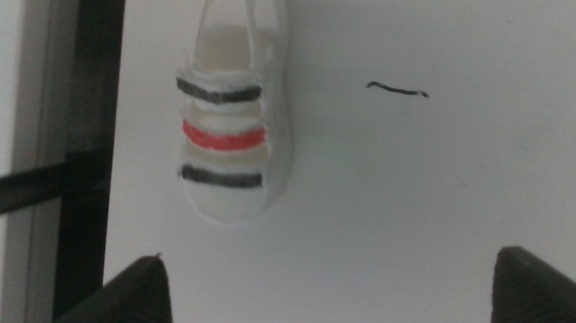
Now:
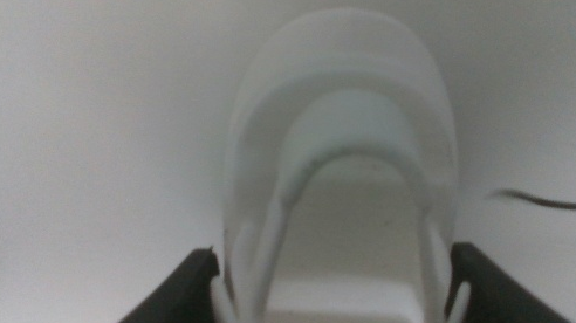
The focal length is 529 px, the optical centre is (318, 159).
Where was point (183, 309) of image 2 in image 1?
on the gripper
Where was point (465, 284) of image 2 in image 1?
on the gripper
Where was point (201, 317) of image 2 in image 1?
on the gripper
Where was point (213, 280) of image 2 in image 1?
on the gripper
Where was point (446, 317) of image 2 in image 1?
on the gripper
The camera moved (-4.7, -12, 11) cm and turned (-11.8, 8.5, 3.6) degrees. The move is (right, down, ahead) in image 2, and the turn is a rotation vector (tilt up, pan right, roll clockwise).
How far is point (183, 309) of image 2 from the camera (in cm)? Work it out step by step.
In image 1: it moves with the camera, so can't triangulate
Depth by eye ≈ 9.3 cm
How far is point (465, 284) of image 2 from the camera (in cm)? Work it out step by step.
In image 1: it moves with the camera, so can't triangulate
Depth by eye ≈ 10.3 cm
